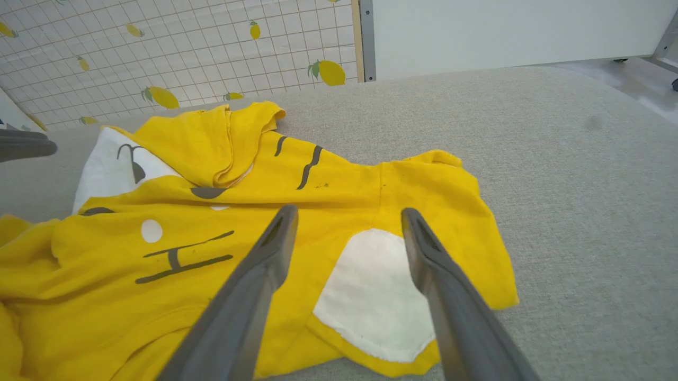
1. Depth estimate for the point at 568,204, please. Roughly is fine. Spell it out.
eighteen centimetres
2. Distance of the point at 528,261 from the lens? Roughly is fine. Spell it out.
fifteen centimetres
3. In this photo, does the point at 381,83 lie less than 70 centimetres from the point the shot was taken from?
yes
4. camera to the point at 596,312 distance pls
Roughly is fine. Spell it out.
twelve centimetres
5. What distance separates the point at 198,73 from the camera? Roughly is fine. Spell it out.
eighty-three centimetres
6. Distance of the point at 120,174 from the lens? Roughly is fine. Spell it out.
twenty-one centimetres
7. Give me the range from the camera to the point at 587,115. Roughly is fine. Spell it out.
twenty-six centimetres
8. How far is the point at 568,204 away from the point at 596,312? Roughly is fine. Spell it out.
eight centimetres
